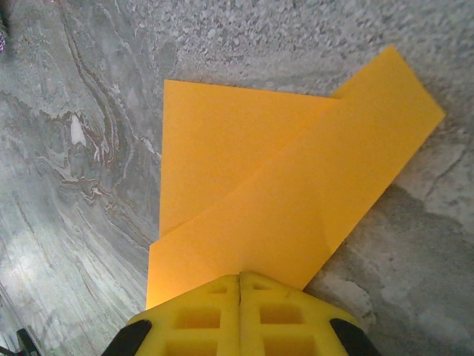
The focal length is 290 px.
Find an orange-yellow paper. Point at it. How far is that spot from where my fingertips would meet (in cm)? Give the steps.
Where the fingertips would meet: pixel (241, 288), depth ≈ 9.3 cm
Orange-yellow paper: pixel (272, 174), depth ≈ 7.6 cm
Forward = object depth - fingertip depth = 7.6 - 9.3 = -1.7 cm
Right of the fingertips ≈ 0.8 cm
Down from the fingertips ≈ -3.6 cm
Straight-line distance = √(forward² + right² + down²) = √((-1.7)² + 0.8² + (-3.6)²) = 4.1 cm
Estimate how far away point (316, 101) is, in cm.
6.7
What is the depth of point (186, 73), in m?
0.097
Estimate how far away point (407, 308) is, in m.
0.062
